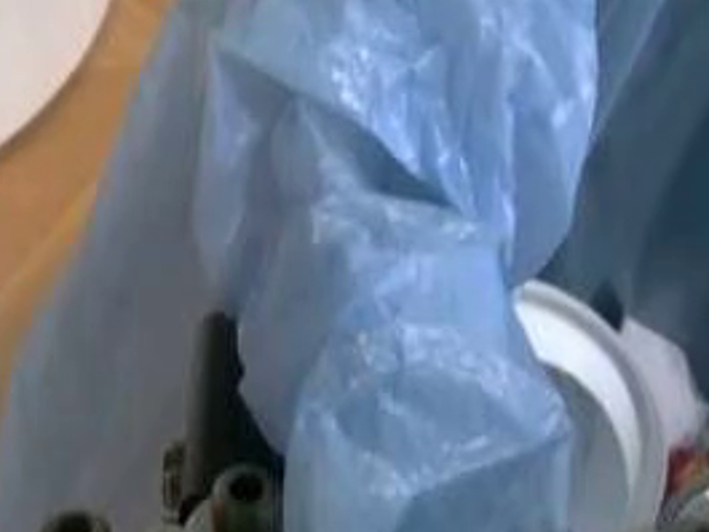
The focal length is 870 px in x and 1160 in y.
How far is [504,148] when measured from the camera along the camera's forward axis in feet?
0.378

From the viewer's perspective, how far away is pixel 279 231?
0.347 feet

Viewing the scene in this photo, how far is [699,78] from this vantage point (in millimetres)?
222

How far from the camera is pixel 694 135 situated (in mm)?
231

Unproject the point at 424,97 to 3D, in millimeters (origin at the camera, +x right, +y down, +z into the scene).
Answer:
(8, -16, 111)

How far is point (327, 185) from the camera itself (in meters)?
0.104

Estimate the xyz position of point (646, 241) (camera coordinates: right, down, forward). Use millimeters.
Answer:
(80, -5, 251)

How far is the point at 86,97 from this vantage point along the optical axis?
0.502m

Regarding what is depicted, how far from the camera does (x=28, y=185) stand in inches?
18.42

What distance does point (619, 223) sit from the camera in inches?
9.79

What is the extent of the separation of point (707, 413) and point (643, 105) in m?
0.078

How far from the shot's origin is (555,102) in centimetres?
12.1

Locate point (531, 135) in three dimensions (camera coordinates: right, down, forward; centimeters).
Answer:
(2.3, -1.3, 12.0)
